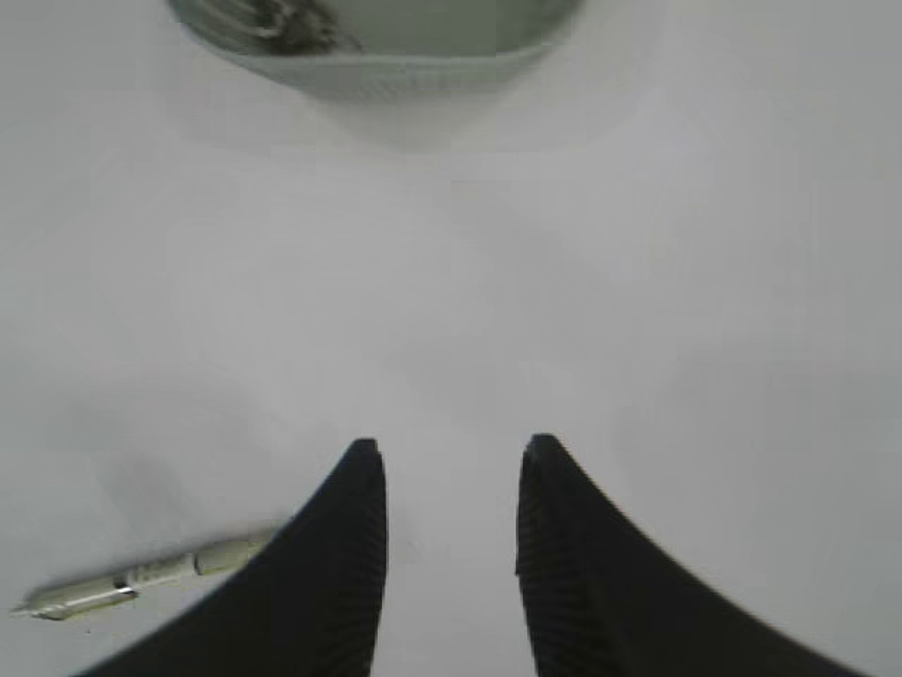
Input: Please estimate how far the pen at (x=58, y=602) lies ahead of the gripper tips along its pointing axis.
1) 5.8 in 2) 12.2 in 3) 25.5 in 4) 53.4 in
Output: 1) 5.8 in
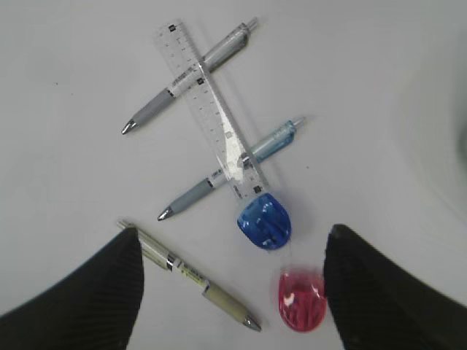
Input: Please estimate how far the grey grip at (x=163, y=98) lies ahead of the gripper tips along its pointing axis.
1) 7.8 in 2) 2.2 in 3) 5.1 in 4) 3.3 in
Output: 1) 7.8 in
